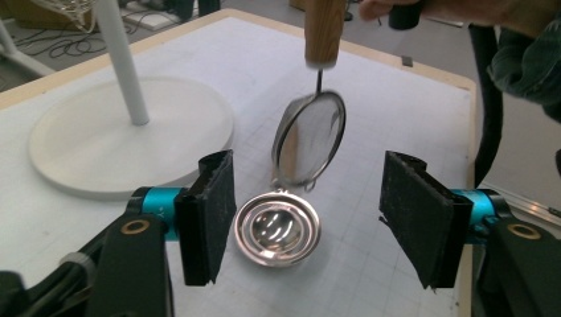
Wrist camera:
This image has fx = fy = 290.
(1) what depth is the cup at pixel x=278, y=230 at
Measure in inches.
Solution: Approximately 9.5in.
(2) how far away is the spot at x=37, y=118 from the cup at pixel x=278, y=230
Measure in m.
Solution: Approximately 0.309m.
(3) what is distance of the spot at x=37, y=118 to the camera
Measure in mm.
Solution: Approximately 327mm.
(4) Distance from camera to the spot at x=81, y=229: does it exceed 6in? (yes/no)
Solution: Yes.
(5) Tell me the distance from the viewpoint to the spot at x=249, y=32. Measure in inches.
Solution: Approximately 22.5in.
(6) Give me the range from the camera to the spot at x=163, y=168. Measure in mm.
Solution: Approximately 278mm.
